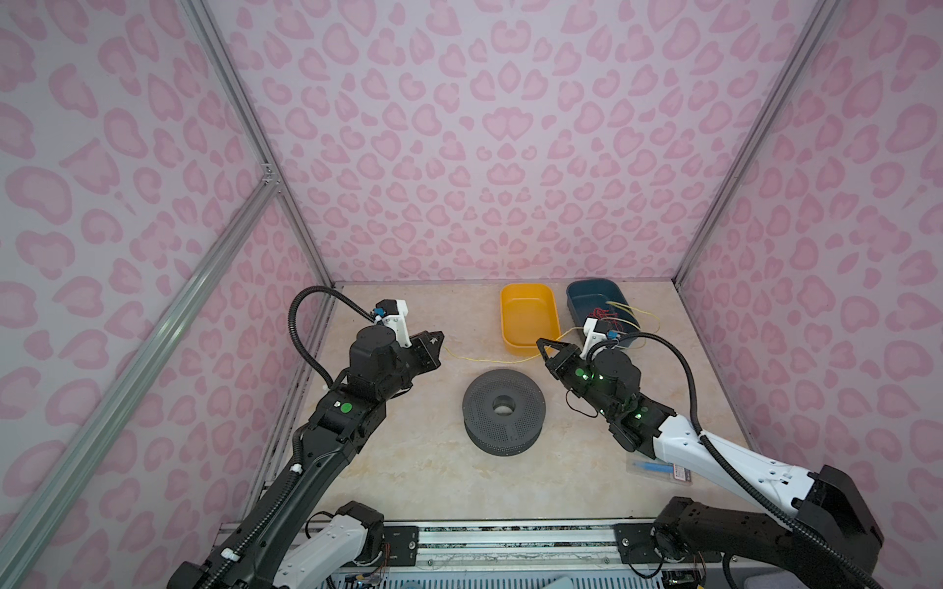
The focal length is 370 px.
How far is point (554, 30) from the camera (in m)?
0.76
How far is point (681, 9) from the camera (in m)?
0.73
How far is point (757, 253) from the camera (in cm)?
92.5
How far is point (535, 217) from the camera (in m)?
1.08
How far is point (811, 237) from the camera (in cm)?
78.2
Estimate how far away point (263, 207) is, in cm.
86.3
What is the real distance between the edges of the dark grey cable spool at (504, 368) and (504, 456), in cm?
20.9
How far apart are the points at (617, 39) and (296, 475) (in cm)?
97.3
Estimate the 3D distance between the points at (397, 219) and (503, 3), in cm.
57.1
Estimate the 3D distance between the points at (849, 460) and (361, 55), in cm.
127.5
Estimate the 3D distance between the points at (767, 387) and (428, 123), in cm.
104.7
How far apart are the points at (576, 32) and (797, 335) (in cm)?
80.3
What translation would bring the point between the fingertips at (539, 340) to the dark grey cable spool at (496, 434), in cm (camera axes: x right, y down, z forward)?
-8.8, 21.8, 6.4
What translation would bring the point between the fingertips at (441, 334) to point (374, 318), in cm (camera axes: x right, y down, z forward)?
-9.6, -3.4, -12.1
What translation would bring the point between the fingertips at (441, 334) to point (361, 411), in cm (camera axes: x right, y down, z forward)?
-8.4, 9.4, -22.5
